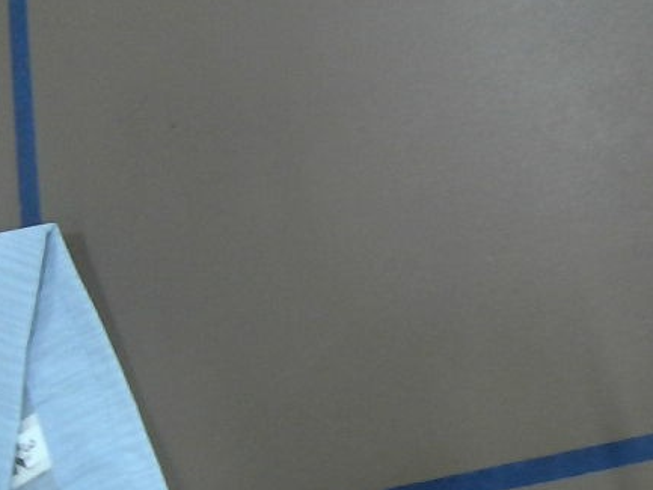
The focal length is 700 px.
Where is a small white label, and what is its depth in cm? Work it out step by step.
Position in the image: (30, 465)
Opposite edges: (30, 480), (38, 419)
Span in pixels = √((38 - 30)² + (480 - 419)²) = 62 px
Actual span ≈ 2.5 cm
Distance from the camera = focal length · actual span / span in pixels = 700 · 2.5 / 62 = 28.2 cm
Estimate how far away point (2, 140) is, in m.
0.34
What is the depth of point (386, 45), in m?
0.33
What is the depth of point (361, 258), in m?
0.31
